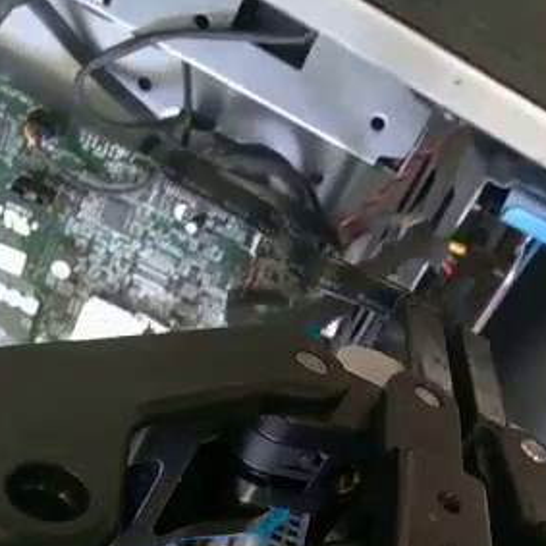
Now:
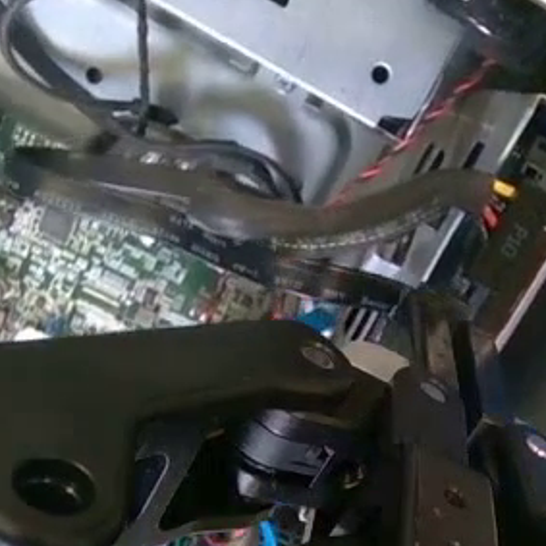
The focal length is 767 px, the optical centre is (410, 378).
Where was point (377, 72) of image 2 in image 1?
[375, 121]
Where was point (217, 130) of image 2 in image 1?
[250, 131]
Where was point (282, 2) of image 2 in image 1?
[298, 66]
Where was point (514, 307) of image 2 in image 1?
[469, 329]
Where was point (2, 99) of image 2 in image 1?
[70, 106]
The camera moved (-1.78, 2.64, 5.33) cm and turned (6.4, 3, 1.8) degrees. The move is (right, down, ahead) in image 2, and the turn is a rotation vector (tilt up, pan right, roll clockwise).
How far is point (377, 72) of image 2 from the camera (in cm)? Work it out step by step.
In image 1: (375, 121)
Lens distortion: small
Without the rotation = (375, 121) rotated by (-6.4, -3, -1.8) degrees = (330, 214)
Shift in y = 214 - 72 = 142 px
Pixels from centre = 214 - 378 = -164 px
Depth = (focal length * move down - pixels from centre * move ahead) / shift = (767 * 2.64 - (-164) * 5.33) / 142 = (2024.88 - (-874.12)) / 142 = 2899 / 142 = 20.4 cm
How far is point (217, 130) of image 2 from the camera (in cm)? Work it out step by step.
In image 1: (250, 131)
Lens distortion: small
Without the rotation = (250, 131) rotated by (-6.4, -3, -1.8) degrees = (207, 226)
Shift in y = 226 - 130 = 96 px
Pixels from centre = 226 - 378 = -152 px
Depth = (focal length * move down - pixels from centre * move ahead) / shift = (767 * 2.64 - (-152) * 5.33) / 96 = (2024.88 - (-810.16)) / 96 = 2835.04 / 96 = 29.5 cm
